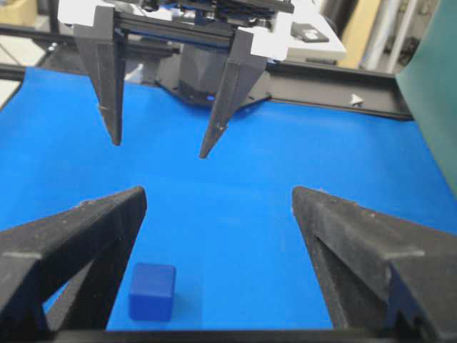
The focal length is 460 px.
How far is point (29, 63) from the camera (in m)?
0.791
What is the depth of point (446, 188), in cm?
67.9
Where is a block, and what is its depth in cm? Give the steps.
Position in the image: (152, 291)
Opposite edges: (149, 320), (153, 263)
Span in pixels = sqrt((153 - 149)**2 + (320 - 263)**2) = 57 px
Real span ~ 5.2 cm
Depth = focal length * real span / span in pixels = 460 * 5.2 / 57 = 42.0 cm
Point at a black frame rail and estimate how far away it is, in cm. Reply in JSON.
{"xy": [321, 97], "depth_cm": 82.3}
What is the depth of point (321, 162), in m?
0.682
